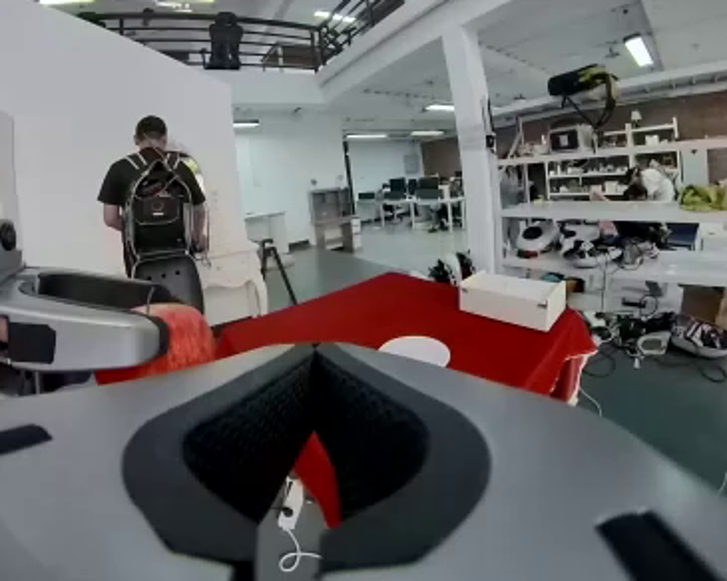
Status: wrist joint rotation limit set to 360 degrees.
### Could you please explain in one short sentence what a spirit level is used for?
A spirit level is used to check whether a surface is perfectly horizontal or vertical.

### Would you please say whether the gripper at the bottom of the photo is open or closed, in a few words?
It looks closed.

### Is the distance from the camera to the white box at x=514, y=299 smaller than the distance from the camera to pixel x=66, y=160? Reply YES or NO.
YES.

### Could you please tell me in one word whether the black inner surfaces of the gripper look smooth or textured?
Textured

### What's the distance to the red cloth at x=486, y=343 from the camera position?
0.71m.

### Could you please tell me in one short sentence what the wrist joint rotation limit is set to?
The wrist joint rotation limit is set to 360 degrees.

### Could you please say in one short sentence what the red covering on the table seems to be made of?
It seems to be made of fabric.

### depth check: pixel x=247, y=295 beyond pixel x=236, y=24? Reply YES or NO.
NO.

